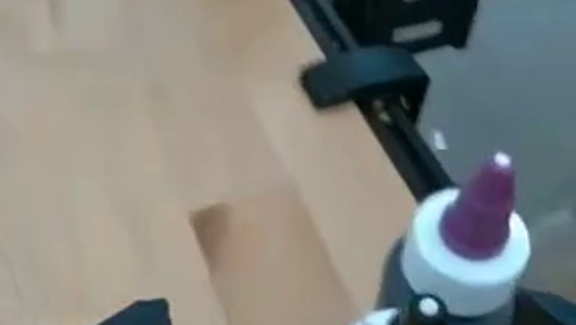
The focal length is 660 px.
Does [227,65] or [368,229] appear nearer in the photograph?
[368,229]

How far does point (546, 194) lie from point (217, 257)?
3.961 ft

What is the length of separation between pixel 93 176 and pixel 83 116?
37mm

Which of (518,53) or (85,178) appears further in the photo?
(518,53)

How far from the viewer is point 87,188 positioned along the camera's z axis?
27.3cm

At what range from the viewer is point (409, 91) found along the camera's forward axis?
1.035ft

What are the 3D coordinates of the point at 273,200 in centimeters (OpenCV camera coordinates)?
(-0.6, 1.6, 27.1)

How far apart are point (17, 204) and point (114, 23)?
0.122 metres

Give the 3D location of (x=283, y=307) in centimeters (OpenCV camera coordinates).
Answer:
(-0.2, 5.4, 23.8)

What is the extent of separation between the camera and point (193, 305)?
238 millimetres

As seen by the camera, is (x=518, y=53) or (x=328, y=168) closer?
(x=328, y=168)

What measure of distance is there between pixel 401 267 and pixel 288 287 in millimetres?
95

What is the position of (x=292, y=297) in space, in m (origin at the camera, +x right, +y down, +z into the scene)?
(0.001, 0.050, 0.241)

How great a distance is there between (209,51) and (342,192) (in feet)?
0.359

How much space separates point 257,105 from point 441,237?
0.576ft

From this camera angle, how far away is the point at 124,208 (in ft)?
0.875

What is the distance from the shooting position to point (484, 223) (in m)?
0.133

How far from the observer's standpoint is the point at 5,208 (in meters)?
0.265

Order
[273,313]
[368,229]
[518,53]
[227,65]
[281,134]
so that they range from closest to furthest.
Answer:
[273,313]
[368,229]
[281,134]
[227,65]
[518,53]

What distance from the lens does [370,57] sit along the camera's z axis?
31.8 centimetres

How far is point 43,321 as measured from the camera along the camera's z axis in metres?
0.232

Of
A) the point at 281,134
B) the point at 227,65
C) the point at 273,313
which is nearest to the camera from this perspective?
the point at 273,313

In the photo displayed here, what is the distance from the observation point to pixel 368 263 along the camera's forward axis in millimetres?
252
